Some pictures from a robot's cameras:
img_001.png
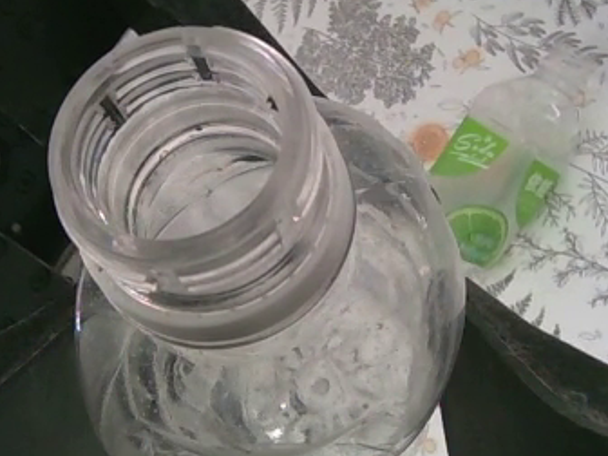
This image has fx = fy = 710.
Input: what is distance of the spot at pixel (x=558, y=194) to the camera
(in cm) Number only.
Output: 43.7
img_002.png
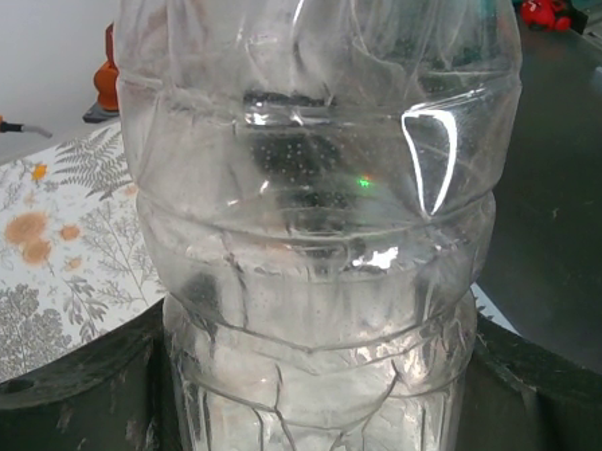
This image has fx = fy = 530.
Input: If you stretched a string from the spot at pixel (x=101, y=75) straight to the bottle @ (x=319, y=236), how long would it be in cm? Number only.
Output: 73.2
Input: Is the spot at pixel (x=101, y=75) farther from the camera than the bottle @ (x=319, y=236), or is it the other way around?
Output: spot at pixel (x=101, y=75)
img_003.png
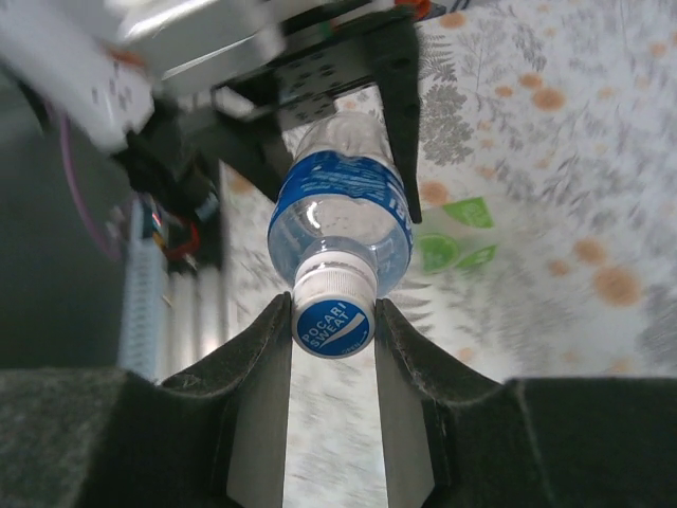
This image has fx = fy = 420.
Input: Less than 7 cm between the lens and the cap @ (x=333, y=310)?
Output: Nope
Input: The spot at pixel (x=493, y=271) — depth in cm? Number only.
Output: 42.7
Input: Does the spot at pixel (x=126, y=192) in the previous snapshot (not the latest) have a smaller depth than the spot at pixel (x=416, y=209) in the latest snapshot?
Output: Nope
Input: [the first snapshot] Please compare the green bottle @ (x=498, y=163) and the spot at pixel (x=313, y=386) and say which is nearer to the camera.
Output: spot at pixel (x=313, y=386)
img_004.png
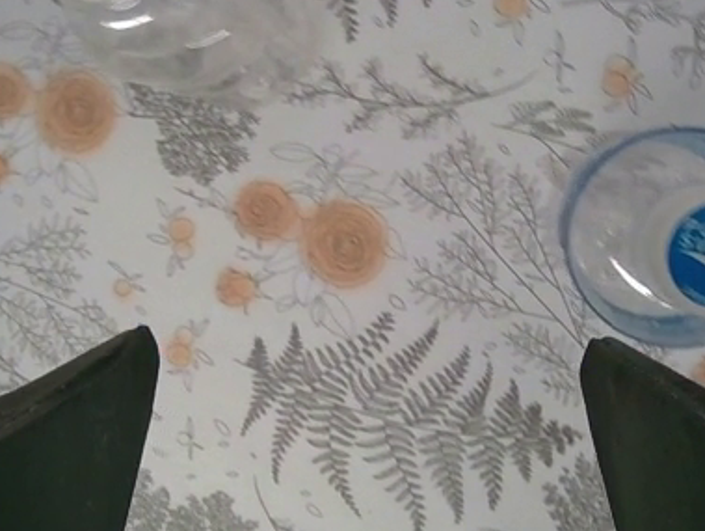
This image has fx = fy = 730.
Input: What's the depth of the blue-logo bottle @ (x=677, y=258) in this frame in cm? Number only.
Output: 16.4
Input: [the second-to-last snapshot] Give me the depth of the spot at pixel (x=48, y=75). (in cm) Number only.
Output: 34.4
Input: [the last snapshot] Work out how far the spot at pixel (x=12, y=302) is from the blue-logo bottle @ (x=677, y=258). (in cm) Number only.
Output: 32.5
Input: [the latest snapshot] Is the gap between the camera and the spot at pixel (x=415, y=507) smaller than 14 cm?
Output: Nope
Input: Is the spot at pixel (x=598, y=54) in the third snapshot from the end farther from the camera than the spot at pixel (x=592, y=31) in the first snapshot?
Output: Yep
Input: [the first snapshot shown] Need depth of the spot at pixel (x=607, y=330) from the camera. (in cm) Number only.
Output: 40.0
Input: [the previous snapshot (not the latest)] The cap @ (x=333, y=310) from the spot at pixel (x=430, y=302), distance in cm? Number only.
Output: 31.2
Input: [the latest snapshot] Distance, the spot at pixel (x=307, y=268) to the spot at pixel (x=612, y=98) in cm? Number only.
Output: 15.6
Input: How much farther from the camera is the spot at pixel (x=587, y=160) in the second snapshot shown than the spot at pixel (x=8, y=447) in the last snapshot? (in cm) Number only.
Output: 48.8
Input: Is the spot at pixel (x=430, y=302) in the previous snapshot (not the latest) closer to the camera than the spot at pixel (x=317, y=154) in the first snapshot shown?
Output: Nope
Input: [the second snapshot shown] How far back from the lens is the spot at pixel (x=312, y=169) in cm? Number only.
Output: 6.9
